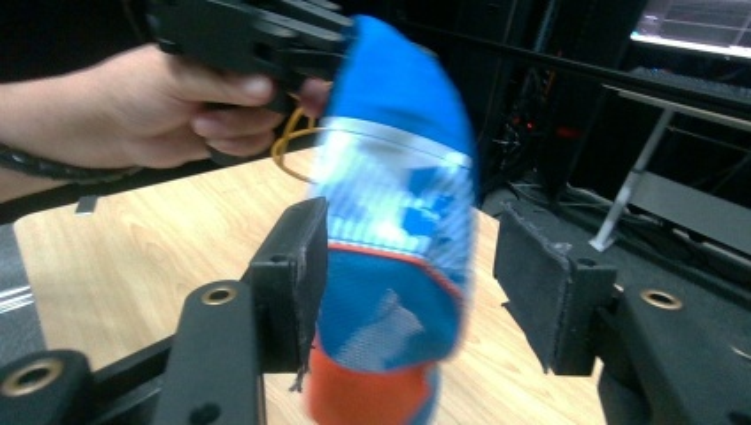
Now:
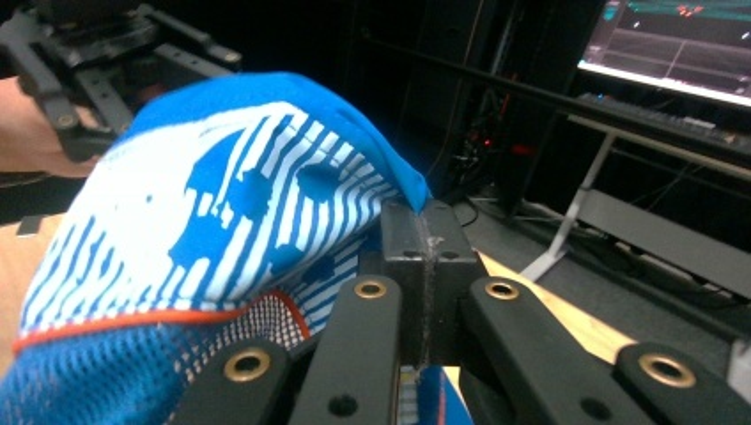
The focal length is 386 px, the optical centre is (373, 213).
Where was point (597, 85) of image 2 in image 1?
[653, 58]
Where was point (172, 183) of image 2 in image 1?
moved
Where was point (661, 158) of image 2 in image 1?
[728, 136]
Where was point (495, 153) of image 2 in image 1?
[537, 136]
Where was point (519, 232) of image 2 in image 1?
[564, 219]
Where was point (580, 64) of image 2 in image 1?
[632, 36]
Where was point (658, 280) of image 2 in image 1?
[722, 270]
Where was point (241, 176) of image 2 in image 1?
moved
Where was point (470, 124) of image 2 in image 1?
[511, 107]
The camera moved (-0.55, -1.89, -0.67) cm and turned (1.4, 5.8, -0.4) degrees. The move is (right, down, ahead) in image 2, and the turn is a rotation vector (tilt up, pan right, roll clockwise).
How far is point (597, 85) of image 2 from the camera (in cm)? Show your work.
Same point in image 1: (653, 58)
Lens distortion: small
With the camera's turn undone = (653, 58) rotated by (-1.4, -5.8, 0.4) degrees = (596, 80)
Disparity in y = 80 - 85 = -5 px, too small to triangulate
Estimated depth ~ 148.1 cm
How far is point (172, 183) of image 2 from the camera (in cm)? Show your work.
Same point in image 1: it moved, so can't triangulate
Estimated depth ~ 10.7 cm
